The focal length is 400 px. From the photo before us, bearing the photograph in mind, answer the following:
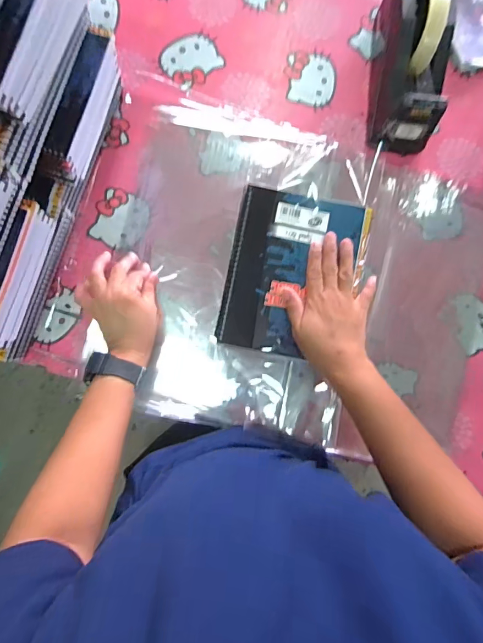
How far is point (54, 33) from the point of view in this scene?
1.183 feet

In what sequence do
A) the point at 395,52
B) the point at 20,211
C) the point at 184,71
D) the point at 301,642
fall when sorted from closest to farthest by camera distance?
1. the point at 301,642
2. the point at 20,211
3. the point at 395,52
4. the point at 184,71

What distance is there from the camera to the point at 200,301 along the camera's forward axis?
1.733ft

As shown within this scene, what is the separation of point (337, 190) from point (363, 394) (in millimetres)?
294

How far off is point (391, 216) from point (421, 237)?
0.159 feet

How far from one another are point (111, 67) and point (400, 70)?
353mm

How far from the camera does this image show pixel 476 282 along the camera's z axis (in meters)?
0.54

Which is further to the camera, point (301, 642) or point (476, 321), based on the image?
point (476, 321)

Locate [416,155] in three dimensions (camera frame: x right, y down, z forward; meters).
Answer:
(0.243, -0.231, 0.553)

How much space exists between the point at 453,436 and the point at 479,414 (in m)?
0.05

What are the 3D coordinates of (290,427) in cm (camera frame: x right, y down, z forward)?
(6.3, 13.7, 51.2)

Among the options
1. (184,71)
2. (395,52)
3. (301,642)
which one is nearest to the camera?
(301,642)

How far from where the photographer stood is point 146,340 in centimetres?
47.9

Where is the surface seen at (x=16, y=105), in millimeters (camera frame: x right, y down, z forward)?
(-194, -186, 343)

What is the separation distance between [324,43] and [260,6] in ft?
0.35

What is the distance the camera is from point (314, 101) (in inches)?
22.15

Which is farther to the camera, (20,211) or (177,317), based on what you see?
(177,317)

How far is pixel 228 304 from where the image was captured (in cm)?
47.1

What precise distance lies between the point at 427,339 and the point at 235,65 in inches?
18.31

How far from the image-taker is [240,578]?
38.3cm

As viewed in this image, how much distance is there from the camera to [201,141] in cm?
54.9

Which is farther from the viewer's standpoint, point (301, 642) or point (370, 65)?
point (370, 65)

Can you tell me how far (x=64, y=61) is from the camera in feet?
1.35
